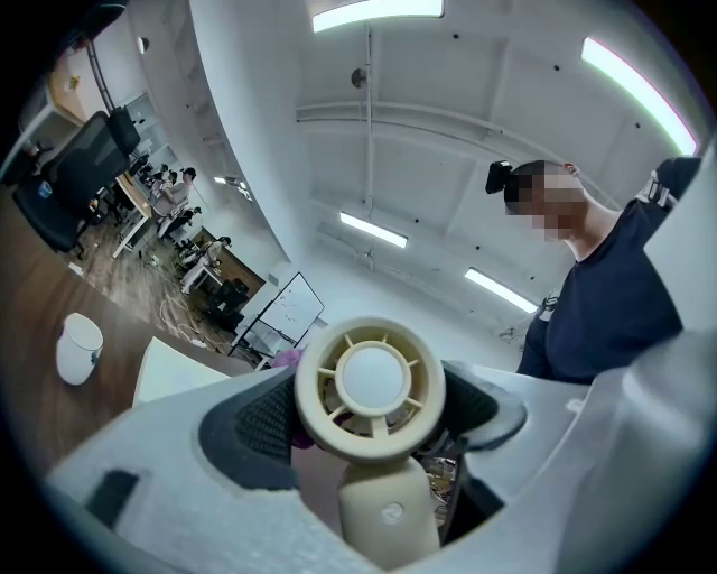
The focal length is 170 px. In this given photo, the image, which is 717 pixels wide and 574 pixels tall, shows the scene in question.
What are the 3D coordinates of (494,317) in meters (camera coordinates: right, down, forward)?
(2.718, 0.723, 2.982)

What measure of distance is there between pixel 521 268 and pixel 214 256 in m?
5.89

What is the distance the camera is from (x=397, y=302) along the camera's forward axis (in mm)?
3457

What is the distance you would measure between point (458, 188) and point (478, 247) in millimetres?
985

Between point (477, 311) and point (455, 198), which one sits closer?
point (455, 198)

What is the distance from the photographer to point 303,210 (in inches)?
132.35

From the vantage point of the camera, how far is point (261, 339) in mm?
2589

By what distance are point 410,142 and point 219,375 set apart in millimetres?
2797

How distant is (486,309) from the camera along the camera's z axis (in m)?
3.02

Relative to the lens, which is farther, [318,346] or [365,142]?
[365,142]

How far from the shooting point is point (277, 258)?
3.83m

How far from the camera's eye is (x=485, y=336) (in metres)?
2.98

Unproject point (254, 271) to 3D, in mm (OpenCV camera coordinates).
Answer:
(-2607, -272, 3620)

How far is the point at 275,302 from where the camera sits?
223.9 centimetres

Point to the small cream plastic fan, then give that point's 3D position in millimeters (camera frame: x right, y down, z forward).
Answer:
(373, 379), at (5, 52, 83)

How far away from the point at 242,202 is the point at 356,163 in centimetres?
442.5

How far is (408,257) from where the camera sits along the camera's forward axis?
330.6 cm

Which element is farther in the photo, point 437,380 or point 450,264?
point 450,264
